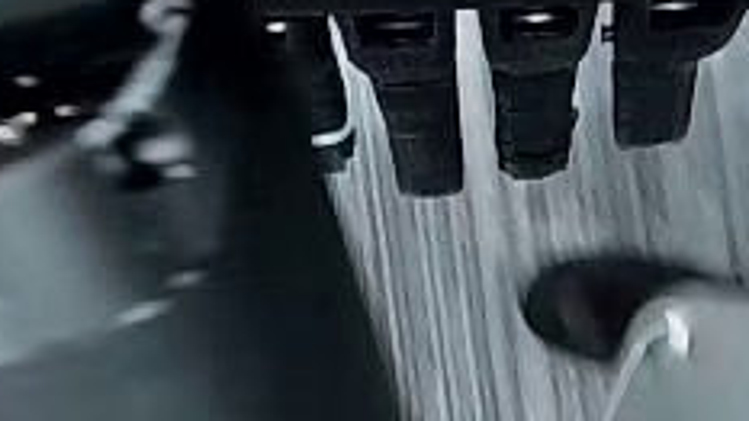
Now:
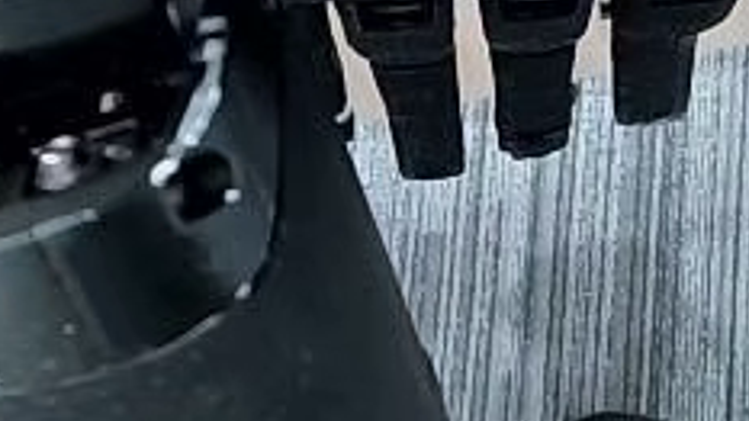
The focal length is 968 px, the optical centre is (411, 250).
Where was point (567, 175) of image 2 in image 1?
hidden
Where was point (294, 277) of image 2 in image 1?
on the gripper
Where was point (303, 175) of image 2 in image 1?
on the gripper
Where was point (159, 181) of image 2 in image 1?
moved
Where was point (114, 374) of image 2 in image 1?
on the gripper
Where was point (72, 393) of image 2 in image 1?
on the gripper
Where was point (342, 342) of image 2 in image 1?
on the gripper
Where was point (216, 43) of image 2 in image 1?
on the gripper
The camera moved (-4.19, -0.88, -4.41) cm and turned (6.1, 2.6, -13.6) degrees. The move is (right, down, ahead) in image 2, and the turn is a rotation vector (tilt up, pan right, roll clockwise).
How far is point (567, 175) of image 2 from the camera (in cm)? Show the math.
Match in image 1: hidden, so can't triangulate
Estimated depth ≈ 64.8 cm
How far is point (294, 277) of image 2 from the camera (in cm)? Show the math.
Match in image 1: it moves with the camera, so can't triangulate
Estimated depth ≈ 6.8 cm
